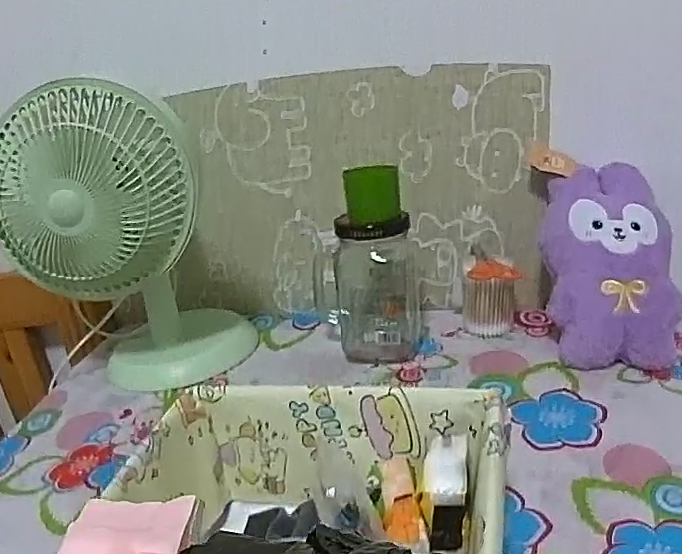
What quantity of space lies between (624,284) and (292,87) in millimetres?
407

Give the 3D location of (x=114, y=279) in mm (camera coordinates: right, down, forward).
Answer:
(-210, -5, 551)

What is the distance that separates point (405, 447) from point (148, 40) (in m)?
0.58

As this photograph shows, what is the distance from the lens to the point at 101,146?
485 millimetres

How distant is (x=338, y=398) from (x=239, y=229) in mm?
421

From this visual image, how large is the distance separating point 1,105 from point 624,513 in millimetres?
849

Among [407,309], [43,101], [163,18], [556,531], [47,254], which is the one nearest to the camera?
[556,531]

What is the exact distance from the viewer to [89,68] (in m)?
0.70

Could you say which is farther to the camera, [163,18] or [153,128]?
[163,18]

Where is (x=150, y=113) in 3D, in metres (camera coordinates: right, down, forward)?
(-0.158, -0.144, 0.492)

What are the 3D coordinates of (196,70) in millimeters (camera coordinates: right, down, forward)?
(-166, -249, 683)

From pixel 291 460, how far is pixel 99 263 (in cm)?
27.7

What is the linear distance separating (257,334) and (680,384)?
0.45 m

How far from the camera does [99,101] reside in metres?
0.48

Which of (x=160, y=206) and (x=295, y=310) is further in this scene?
(x=295, y=310)

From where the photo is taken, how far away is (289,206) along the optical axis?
72.0 cm

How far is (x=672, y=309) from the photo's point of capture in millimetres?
535

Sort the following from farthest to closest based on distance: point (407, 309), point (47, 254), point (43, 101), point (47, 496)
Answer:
point (407, 309) > point (47, 254) > point (43, 101) > point (47, 496)

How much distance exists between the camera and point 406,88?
65.1 cm

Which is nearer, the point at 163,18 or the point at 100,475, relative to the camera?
the point at 100,475

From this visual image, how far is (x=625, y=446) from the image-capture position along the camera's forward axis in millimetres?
427

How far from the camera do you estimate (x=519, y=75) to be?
0.62 meters

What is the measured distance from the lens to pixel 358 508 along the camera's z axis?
0.894 feet
